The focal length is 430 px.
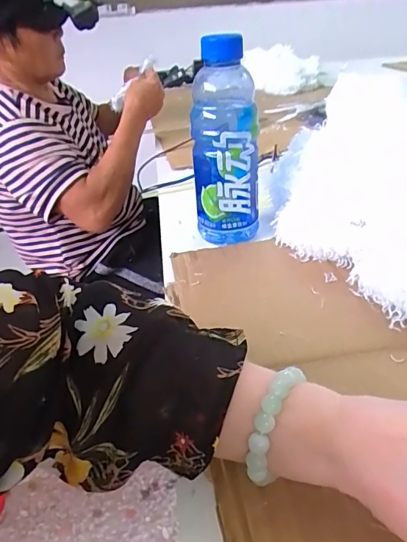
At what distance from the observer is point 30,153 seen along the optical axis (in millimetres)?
813

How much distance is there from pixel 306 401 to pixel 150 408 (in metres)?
0.081

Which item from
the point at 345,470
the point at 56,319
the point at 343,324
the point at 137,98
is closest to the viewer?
the point at 345,470

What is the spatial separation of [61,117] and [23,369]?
0.827 metres

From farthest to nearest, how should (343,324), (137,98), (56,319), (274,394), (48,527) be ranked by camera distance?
(48,527), (137,98), (343,324), (56,319), (274,394)

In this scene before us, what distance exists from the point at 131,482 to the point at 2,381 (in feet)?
3.377

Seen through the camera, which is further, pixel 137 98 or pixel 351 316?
pixel 137 98

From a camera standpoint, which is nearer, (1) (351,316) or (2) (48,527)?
(1) (351,316)

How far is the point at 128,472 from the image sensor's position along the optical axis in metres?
0.236

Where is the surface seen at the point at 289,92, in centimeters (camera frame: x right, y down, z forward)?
(25.3, -52.9, 128.5)

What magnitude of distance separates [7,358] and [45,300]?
4.2 cm

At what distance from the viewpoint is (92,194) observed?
31.85 inches

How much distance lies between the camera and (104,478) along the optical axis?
0.803 ft

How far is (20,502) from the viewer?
108.4cm

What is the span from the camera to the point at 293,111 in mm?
1027

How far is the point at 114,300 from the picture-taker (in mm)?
262

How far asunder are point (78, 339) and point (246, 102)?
32.3 centimetres

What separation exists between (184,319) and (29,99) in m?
0.784

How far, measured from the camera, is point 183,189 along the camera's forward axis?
2.215ft

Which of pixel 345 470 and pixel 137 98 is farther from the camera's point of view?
pixel 137 98

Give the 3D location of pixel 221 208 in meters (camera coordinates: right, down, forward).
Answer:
(0.020, -0.068, 0.478)

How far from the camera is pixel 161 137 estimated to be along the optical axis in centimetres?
95.6

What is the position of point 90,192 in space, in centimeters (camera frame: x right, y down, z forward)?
(-21.1, -14.6, 81.1)
